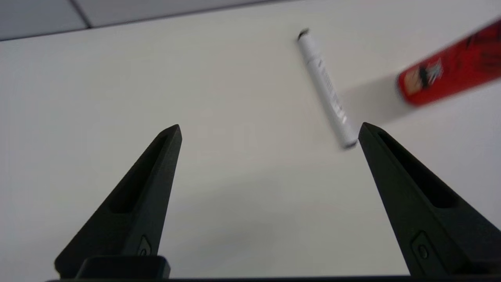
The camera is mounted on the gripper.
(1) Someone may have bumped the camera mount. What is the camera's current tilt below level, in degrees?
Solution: 74
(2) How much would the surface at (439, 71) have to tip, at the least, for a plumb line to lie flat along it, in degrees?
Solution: 4
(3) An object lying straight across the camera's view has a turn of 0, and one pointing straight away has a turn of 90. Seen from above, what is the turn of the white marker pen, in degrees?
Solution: 69
